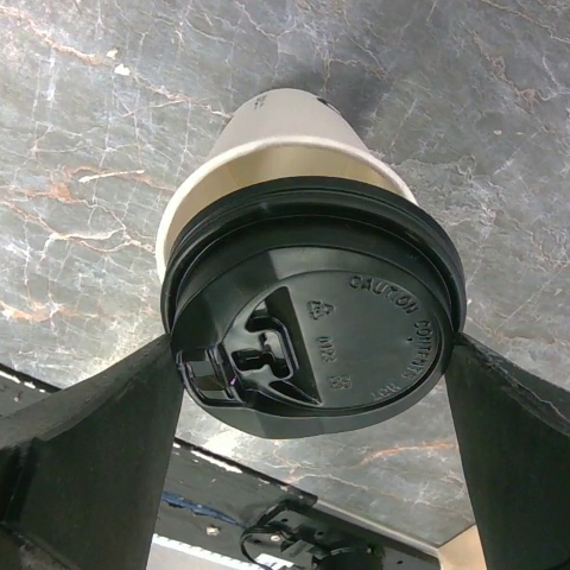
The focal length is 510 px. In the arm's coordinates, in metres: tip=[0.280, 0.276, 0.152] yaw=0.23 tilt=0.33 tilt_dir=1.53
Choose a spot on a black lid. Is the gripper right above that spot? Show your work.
Black lid: pixel (316, 315)
Where the gripper would land: (313, 344)
Gap right in the picture ≈ 0.001 m
Gap up in the picture ≈ 0.016 m
Picture right, in the arm's axes = (cos(yaw), sin(yaw)) = (cos(0.23), sin(0.23)) = (0.974, 0.228)
Picture up, in the arm's axes = (-sin(yaw), cos(yaw)) = (-0.228, 0.974)
Move = gap right · picture right + gap up · picture up = 0.001 · (0.974, 0.228) + 0.016 · (-0.228, 0.974) = (-0.003, 0.016) m
Goal = tip + move = (0.280, 0.276) + (-0.003, 0.016) = (0.277, 0.292) m
Distance to move = √((-0.003)² + 0.016²) = 0.016 m
Lined up (within 0.02 m)? 0.016 < 0.02, so yes
